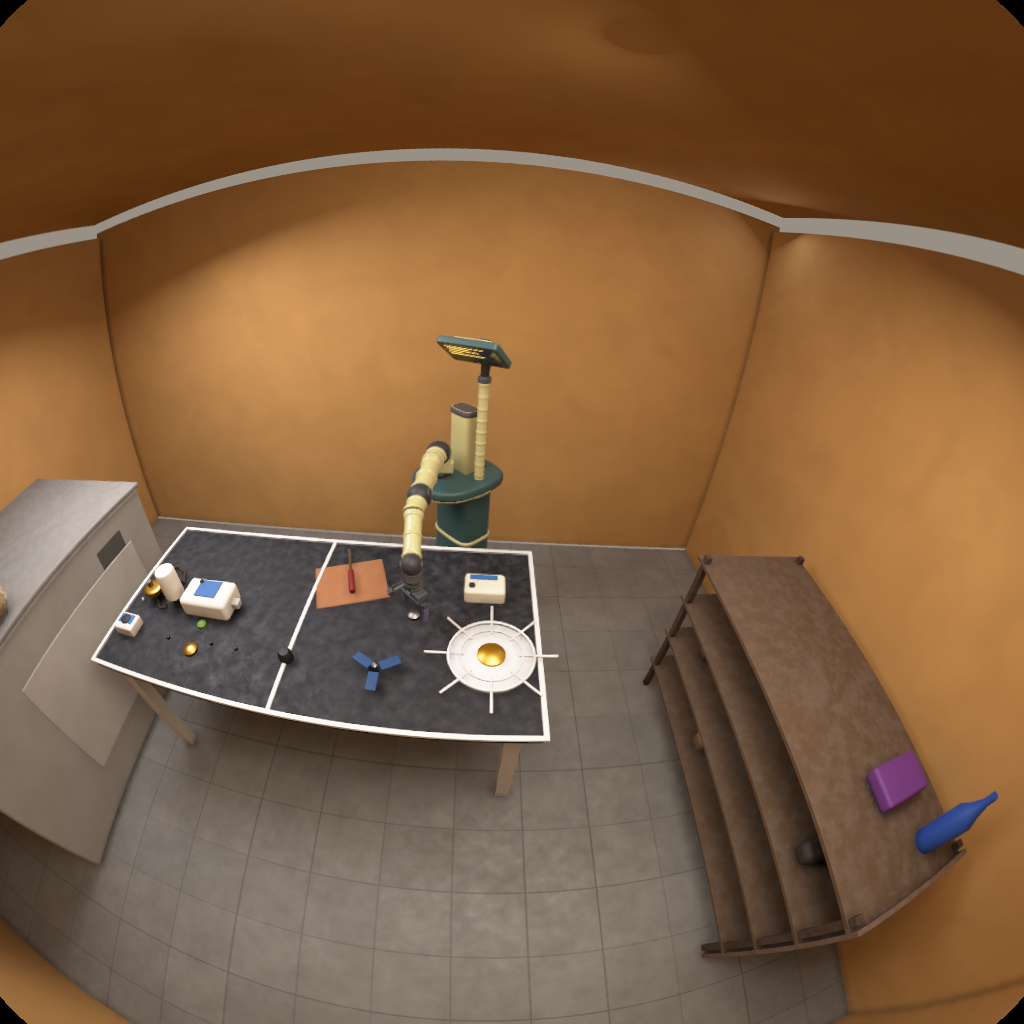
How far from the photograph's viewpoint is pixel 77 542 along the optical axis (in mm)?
1134

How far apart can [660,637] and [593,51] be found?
2.83 metres

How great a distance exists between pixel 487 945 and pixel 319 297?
10.950ft

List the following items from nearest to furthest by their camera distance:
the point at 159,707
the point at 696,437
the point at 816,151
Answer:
the point at 816,151 < the point at 159,707 < the point at 696,437

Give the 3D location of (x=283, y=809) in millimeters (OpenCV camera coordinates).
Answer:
(-1029, 1340, 1391)

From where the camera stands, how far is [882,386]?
4.252 feet

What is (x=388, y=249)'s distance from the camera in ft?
6.63

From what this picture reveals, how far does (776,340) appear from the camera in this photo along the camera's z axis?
2062mm

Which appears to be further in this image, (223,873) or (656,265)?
(656,265)

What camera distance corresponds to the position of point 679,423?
2.69 meters

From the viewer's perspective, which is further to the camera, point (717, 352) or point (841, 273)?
point (717, 352)

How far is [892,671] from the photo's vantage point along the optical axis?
3.791 ft

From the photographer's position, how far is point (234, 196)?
5.544 feet

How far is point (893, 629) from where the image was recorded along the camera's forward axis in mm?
1197

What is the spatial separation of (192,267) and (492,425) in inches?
92.86

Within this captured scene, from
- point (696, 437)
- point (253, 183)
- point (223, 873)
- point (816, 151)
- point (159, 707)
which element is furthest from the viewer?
point (696, 437)

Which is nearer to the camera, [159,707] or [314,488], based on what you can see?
[159,707]

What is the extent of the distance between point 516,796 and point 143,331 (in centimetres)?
377.9

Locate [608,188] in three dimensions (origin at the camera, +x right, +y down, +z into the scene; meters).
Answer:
(0.538, -1.802, 1.849)

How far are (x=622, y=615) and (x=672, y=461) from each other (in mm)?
1130

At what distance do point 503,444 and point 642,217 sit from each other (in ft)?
5.52

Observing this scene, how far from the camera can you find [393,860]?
4.285ft

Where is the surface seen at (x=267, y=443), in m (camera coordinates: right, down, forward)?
(-1.743, -0.488, 2.663)
